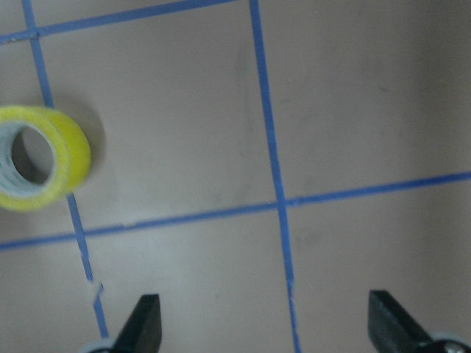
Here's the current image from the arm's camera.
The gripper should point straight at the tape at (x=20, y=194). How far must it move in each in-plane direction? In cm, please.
left 24.3, up 1.6
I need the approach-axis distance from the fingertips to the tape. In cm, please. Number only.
20.4
